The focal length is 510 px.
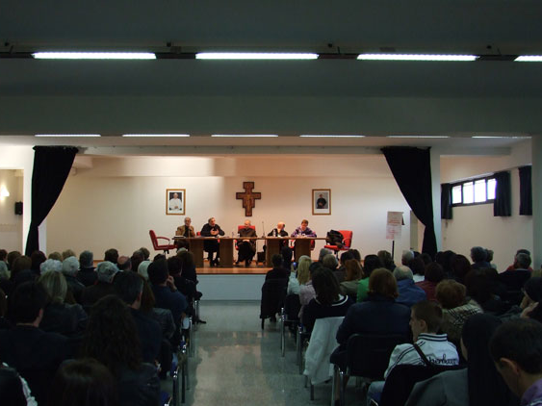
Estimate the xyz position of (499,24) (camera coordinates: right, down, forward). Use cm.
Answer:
(201, -158, 466)

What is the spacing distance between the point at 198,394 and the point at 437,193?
7.79m

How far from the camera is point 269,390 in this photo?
4.56 meters

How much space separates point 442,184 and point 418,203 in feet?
15.7

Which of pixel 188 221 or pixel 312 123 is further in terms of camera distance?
pixel 188 221

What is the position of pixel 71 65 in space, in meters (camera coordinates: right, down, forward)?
(-2.31, -1.59, 5.86)

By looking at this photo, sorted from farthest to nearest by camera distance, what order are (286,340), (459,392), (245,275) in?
1. (245,275)
2. (286,340)
3. (459,392)

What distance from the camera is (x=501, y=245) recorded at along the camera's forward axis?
475 inches

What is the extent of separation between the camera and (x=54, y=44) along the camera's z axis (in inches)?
196

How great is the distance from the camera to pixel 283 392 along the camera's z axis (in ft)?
14.8

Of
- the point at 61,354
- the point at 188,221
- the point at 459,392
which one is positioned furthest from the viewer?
the point at 188,221

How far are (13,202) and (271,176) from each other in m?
7.25

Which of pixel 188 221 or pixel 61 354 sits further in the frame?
pixel 188 221

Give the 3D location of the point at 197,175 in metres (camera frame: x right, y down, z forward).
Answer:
(-1.97, -0.74, 13.78)

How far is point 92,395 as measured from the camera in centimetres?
139

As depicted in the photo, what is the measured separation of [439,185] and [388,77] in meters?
4.90

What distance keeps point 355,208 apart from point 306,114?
7.89 metres

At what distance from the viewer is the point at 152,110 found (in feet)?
24.4

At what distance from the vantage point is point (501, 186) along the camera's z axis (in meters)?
11.8

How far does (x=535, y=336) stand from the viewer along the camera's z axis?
1542 millimetres

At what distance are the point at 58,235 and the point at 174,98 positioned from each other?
8.88 m

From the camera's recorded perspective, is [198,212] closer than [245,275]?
No

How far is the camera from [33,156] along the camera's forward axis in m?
10.6
